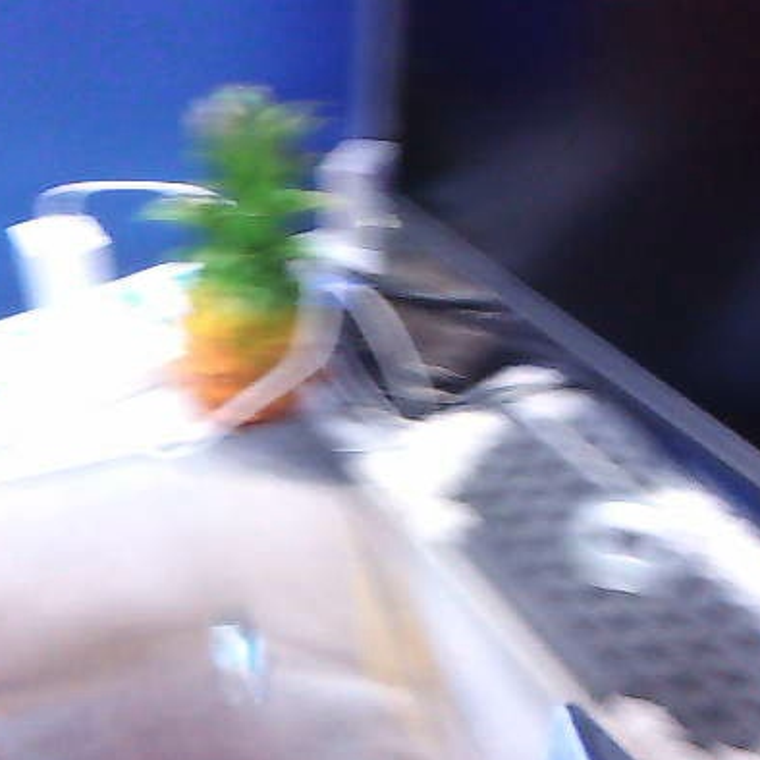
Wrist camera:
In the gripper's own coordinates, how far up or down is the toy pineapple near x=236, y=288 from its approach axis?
down 5.5 inches
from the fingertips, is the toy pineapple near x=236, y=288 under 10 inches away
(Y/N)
N
